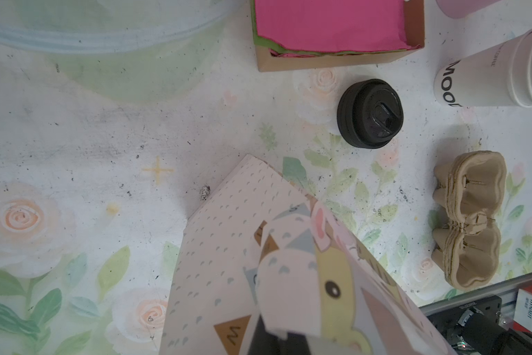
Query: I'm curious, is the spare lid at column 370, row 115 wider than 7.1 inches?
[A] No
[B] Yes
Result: A
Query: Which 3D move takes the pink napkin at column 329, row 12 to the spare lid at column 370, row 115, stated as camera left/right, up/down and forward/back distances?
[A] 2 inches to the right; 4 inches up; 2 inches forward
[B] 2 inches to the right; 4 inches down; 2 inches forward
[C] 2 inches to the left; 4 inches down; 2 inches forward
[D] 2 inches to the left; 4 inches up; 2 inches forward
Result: B
